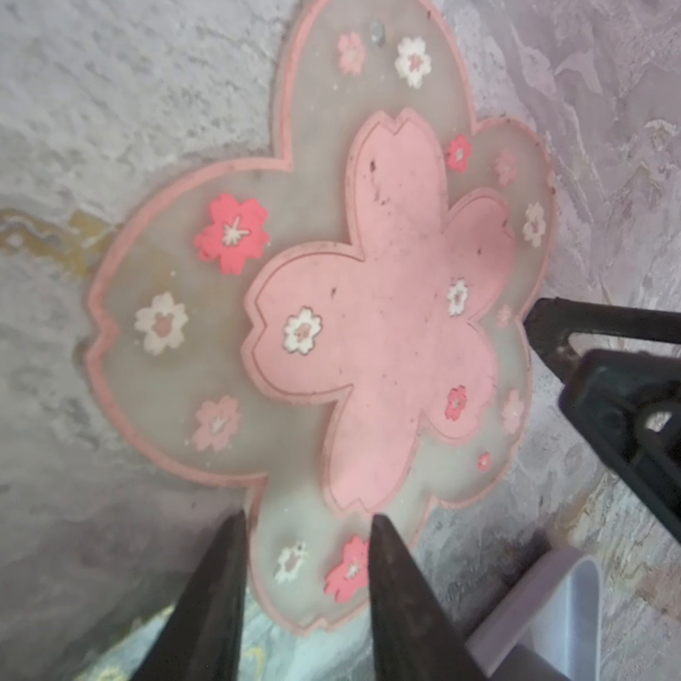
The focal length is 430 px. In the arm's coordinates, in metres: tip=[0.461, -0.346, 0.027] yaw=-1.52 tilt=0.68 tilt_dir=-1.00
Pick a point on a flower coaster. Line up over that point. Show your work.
Flower coaster: at (314, 290)
Spot straight below the gripper: (281, 516)
Gap right in the picture ≈ 0.009 m
Gap up in the picture ≈ 0.051 m
Picture right, in the arm's axes = (cos(yaw), sin(yaw)) = (cos(-1.52), sin(-1.52)) = (0.051, -0.999)
Picture up, in the arm's axes = (-sin(yaw), cos(yaw)) = (0.999, 0.051)
Move = gap right × picture right + gap up × picture up = 0.009 × (0.051, -0.999) + 0.051 × (0.999, 0.051) = (0.051, -0.006) m
Target = tip + move = (0.461, -0.346) + (0.051, -0.006) = (0.512, -0.352) m
Length of the move = √(0.051² + (-0.006)²) = 0.051 m
Lined up before the move (within 0.02 m)? 0.051 ≥ 0.02, so no
